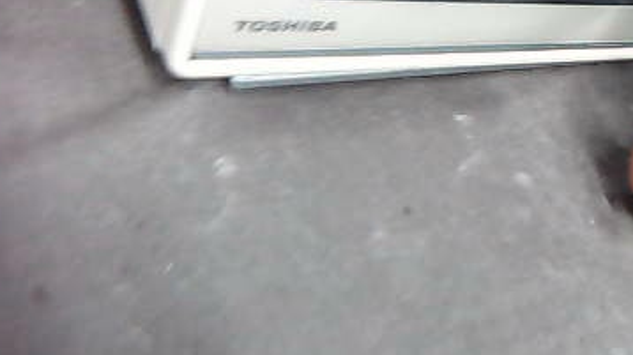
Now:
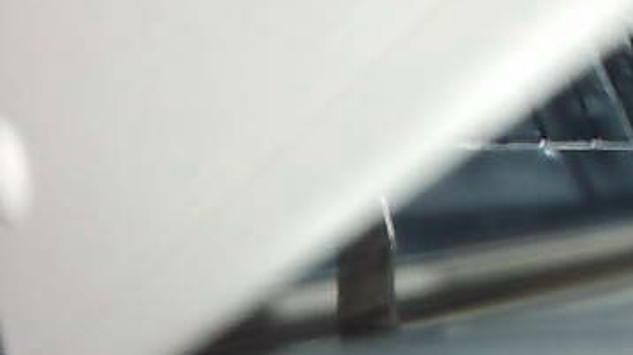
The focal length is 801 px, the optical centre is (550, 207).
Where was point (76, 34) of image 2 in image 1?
out of view
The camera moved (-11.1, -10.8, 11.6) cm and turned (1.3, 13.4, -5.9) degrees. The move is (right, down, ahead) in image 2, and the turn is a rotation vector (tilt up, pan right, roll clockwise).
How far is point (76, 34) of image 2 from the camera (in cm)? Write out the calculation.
In image 1: out of view, so can't triangulate
Depth by eye ≈ 12.8 cm
